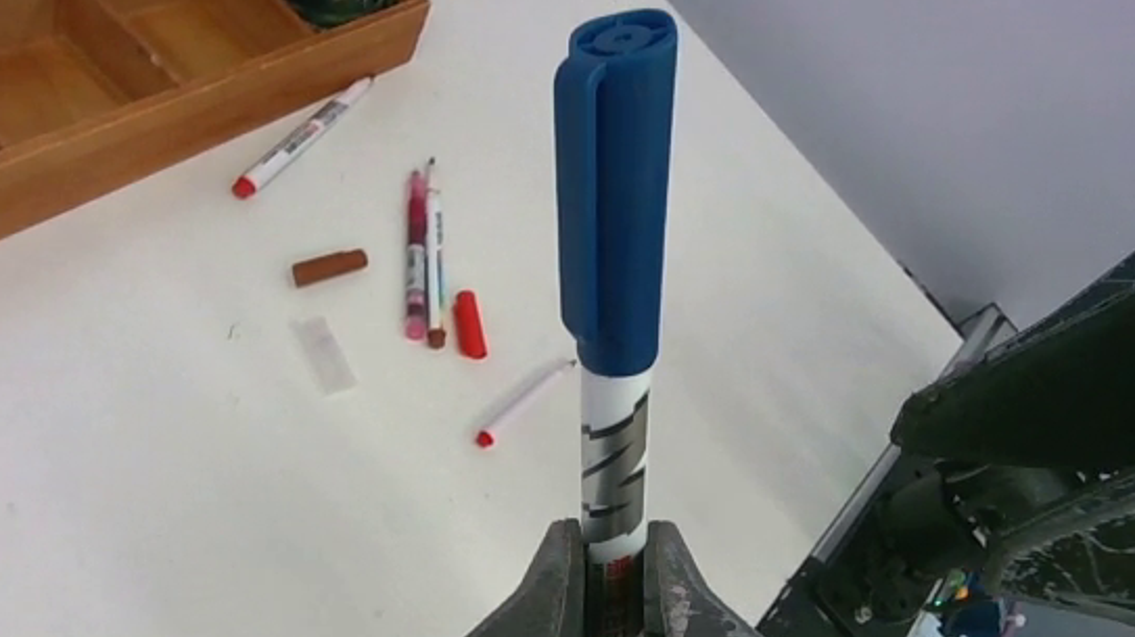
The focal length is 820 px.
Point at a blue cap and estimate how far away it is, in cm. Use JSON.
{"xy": [619, 69], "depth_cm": 8.2}
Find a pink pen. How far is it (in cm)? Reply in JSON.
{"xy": [414, 303], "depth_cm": 45.5}
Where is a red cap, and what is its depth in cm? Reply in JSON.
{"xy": [465, 303], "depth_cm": 47.0}
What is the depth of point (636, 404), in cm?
10.8
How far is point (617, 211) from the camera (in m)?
0.091
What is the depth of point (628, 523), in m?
0.120
